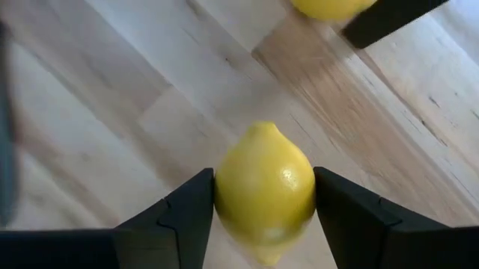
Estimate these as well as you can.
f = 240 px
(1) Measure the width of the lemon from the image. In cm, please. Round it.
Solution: 4 centimeters
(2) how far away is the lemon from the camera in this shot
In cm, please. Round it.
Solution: 9 centimeters
